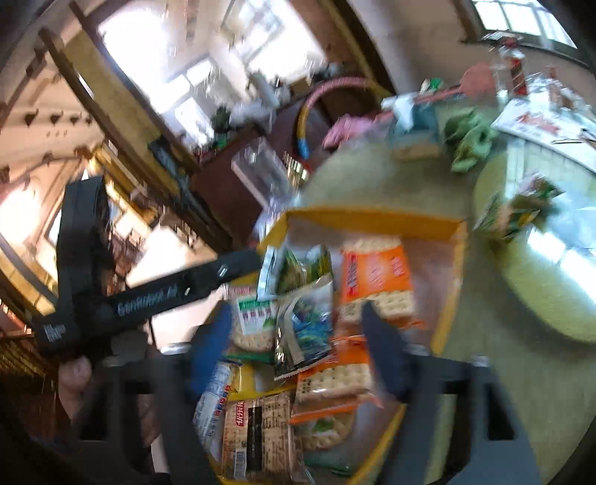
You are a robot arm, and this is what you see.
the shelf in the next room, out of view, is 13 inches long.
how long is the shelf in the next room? the shelf in the next room is 13 inches long.
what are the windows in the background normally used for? letting in light and air
distance camera the cracker packs at (376, 276)
I need it in inches. Round it. 7 inches
Given the point at (246, 420) and the point at (282, 147), return the one closer to the camera. the point at (246, 420)
Let me know the depth of the point at (441, 266). I need it in inches. Round it. 7 inches
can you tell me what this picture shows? a gripper is held over a yellow-edged tray of packaged snacks on a greenish table, with a cluttered, bright room behind it.
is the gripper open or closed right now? it's open
